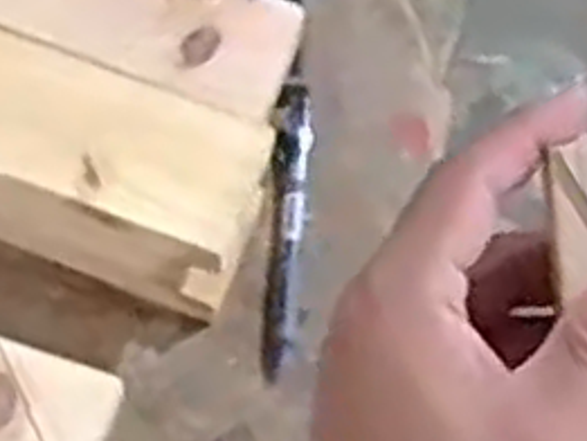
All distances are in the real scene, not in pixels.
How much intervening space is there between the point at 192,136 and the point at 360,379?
0.892 ft

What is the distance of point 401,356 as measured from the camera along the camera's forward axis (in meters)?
0.34

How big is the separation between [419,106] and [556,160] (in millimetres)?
348

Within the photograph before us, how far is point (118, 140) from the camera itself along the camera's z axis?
595 mm

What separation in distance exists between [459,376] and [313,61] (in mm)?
384

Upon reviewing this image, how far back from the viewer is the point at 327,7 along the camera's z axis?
707 mm

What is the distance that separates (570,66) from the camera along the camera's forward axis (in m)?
1.59

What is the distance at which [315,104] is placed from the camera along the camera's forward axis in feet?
2.29

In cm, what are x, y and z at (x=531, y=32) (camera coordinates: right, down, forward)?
(27.3, -21.5, 161.8)

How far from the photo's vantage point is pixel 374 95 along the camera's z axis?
0.71 m

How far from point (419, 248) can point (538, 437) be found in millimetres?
55

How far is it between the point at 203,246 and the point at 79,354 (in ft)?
0.36

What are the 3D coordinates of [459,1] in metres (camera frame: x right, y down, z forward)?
(0.092, -0.122, 0.784)

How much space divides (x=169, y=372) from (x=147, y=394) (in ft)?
0.05

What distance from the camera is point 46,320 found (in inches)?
26.17

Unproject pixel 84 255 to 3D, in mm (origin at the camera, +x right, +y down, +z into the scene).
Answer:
(-93, 15, 626)

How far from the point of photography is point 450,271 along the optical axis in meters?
0.35

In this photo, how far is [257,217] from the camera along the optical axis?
2.218 feet
